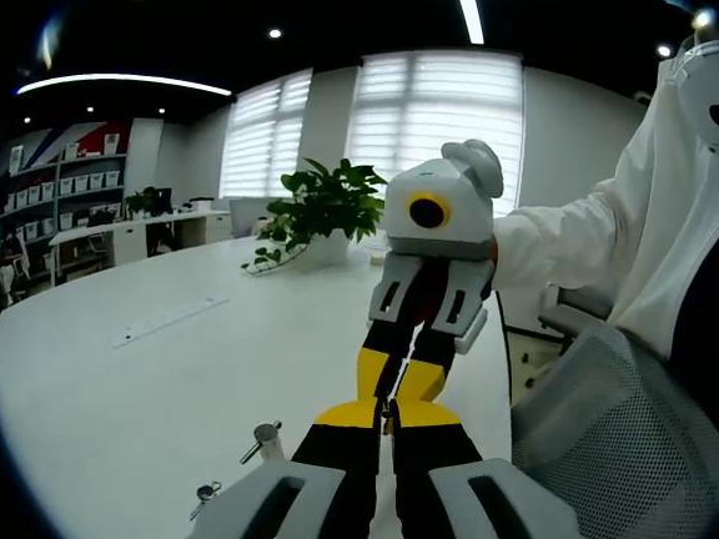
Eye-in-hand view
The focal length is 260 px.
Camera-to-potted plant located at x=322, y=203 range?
Approx. 77.9 cm.

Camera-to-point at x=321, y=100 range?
Approx. 263.9 cm.

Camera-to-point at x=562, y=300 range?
Approx. 169.4 cm.

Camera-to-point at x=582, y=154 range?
Approx. 158.3 cm.

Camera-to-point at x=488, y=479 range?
Approx. 4.5 cm.

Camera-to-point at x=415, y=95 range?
Approx. 223.5 cm.

